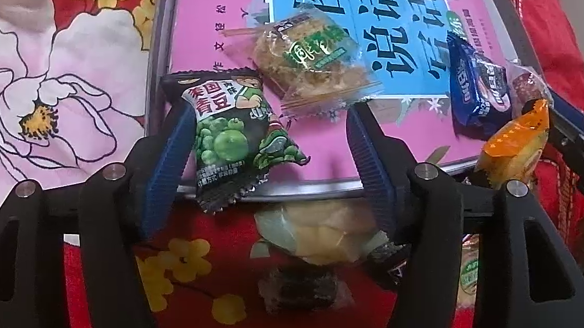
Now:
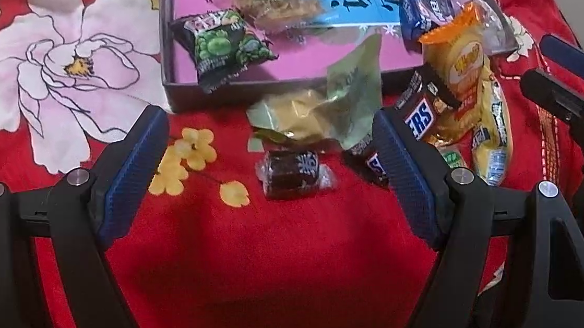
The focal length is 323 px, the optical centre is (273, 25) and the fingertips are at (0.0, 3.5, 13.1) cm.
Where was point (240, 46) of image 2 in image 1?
[261, 147]
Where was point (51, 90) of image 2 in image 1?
[2, 154]
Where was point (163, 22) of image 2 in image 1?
[153, 74]
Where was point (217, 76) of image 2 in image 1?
[225, 190]
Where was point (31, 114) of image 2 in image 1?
out of view
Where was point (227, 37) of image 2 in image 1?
[243, 131]
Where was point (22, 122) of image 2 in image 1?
out of view
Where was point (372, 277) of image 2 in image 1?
out of view
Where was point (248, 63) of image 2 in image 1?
[268, 169]
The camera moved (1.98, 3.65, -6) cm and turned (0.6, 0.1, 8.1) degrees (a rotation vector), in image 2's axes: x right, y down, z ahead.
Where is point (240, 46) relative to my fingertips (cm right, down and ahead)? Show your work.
Match in image 1: (261, 147)
Lens distortion: small
Corrected for the turn = (261, 147) rotated by (-0.6, -0.1, -8.1) degrees = (278, 151)
Disparity in y = 151 - 46 = 105 px
Pixels from centre = 151 - 25 = 126 px
Depth = (focal length * move down - pixels from centre * move ahead) / disparity = (323 * 3.65 - 126 * (-6)) / 105 = (1178.95 - (-756)) / 105 = 1934.95 / 105 = 18.4 cm
Right of the camera = (x - centre x) * depth / focal length = (240 - 273) * 18.4 / 323 = -1.9 cm
Down from the camera = (y - centre y) * depth / focal length = (46 - 25) * 18.4 / 323 = 1.2 cm
From the fingertips = (right, down, depth) - fingertips = (-1.9, 1.2, 18.4) - (0.0, 3.5, 13.1) = (-1.9, -2.3, 5.3) cm
Would the fingertips close on that exact spot? no
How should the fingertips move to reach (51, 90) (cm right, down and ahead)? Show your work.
Match in image 1: (2, 154)
Lens distortion: too large to triangulate
Estimated depth ~ 15.6 cm
Right of the camera ~ -13.2 cm
Down from the camera ~ 3.9 cm
From the fingertips = (right, down, depth) - fingertips = (-13.2, 3.9, 15.6) - (0.0, 3.5, 13.1) = (-13.2, 0.4, 2.5) cm
Would the fingertips close on that exact spot? no
